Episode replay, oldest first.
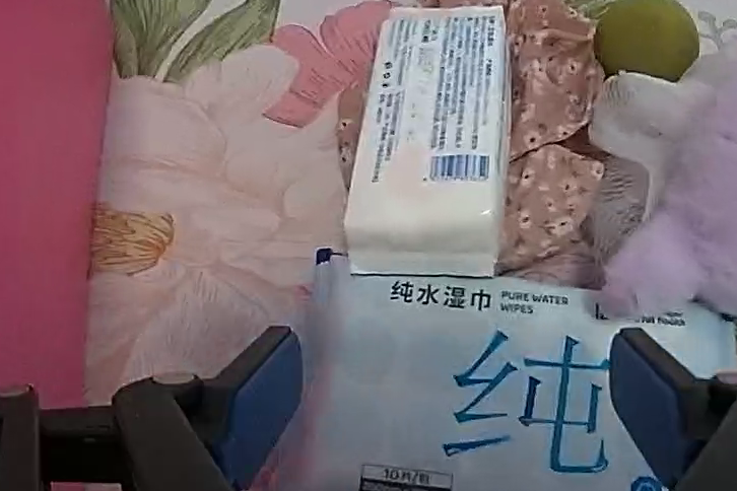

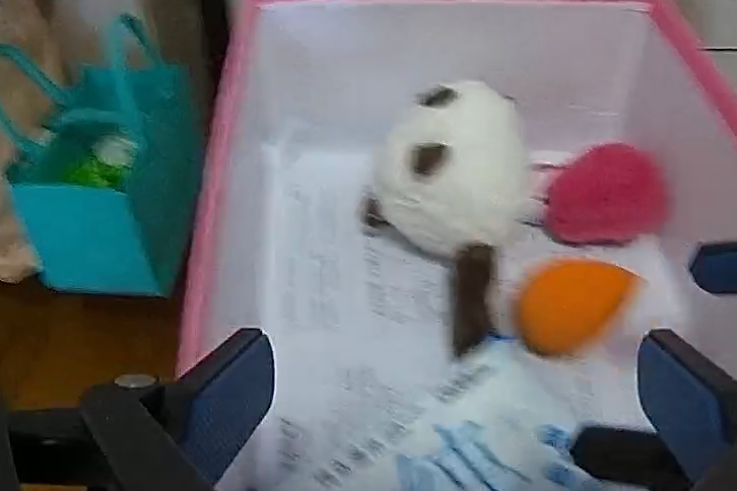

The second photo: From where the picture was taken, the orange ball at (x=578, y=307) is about 30.4 cm away.
